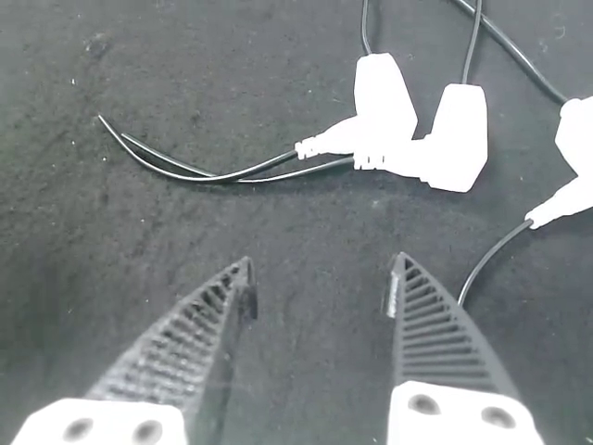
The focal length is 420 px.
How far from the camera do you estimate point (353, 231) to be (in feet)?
0.67

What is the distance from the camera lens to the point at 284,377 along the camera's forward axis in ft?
0.59

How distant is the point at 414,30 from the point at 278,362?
8.08 inches

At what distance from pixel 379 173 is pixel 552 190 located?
0.275ft

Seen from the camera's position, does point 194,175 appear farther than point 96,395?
Yes

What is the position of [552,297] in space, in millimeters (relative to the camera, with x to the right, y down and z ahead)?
(115, 36, 186)

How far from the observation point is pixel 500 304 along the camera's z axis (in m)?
0.19

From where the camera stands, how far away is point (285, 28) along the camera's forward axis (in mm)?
261

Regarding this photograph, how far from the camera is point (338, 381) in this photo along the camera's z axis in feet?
0.58

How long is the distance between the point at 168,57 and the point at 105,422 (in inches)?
9.04

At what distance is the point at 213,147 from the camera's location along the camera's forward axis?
0.23 m

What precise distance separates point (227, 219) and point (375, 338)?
90 millimetres

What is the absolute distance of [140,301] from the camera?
0.645 ft

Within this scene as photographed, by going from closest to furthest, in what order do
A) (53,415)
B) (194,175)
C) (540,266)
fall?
(53,415)
(540,266)
(194,175)

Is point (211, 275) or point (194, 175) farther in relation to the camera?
point (194, 175)

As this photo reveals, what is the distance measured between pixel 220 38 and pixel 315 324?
0.18 meters

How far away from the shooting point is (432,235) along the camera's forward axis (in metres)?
0.20

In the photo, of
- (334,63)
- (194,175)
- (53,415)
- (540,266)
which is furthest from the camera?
(334,63)

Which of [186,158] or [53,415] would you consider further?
[186,158]

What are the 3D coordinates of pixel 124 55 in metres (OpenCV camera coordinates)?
(-0.102, -0.098, 0.259)

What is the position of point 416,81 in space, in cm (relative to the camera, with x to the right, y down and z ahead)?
(7.1, -7.6, 23.9)

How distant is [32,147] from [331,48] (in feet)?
0.59

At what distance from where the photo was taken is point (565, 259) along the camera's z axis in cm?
19.3
